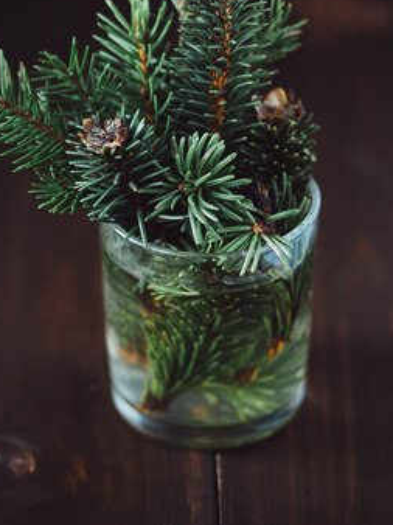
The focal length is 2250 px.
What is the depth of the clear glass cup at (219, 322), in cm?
73.8
